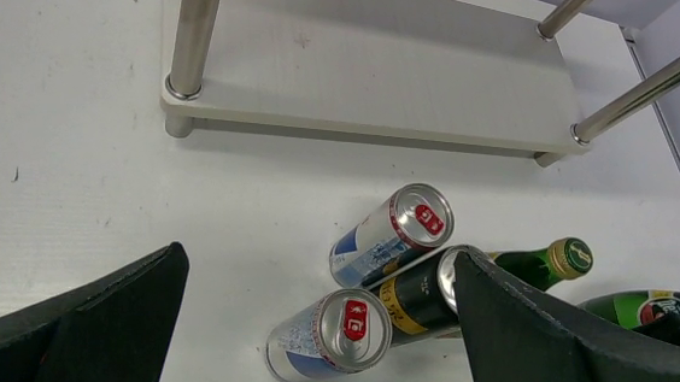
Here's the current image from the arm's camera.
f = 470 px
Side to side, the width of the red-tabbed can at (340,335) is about 1.8 in.
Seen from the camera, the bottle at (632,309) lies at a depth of 18.1 in.
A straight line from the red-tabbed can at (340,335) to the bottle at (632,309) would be 13.2 in long.
